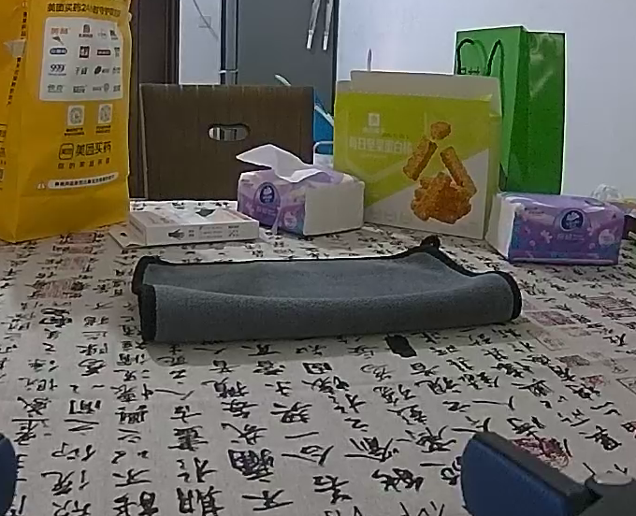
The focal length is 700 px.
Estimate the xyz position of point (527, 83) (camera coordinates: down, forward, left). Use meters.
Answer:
(-0.227, 0.874, -0.278)

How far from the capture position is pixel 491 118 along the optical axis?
812 millimetres

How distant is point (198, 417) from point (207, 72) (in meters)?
4.830

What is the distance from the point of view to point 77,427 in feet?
1.152

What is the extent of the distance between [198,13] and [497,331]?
4.762 m

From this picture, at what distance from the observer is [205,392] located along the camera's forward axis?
40.5 cm

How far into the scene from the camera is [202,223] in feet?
2.495

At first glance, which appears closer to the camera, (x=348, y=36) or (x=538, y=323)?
(x=538, y=323)

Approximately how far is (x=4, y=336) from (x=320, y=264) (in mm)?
307

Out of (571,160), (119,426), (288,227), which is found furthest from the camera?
(571,160)

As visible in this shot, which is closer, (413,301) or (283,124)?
(413,301)

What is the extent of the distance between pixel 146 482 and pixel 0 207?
1.774 feet

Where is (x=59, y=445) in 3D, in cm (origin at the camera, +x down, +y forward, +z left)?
(9.6, 33.1, 13.0)

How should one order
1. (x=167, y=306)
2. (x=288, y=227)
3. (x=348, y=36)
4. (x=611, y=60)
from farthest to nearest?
1. (x=348, y=36)
2. (x=611, y=60)
3. (x=288, y=227)
4. (x=167, y=306)

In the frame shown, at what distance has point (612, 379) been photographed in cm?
44.5

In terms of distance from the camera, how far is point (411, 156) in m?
0.864

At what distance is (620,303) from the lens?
61.5cm

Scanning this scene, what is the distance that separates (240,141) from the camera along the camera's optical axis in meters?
1.564

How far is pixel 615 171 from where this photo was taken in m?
1.279

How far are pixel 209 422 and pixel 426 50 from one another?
2096 millimetres

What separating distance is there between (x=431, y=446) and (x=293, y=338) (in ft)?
0.548

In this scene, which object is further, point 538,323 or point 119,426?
point 538,323

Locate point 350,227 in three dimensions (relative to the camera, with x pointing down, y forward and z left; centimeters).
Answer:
(-3.7, 86.0, -4.0)
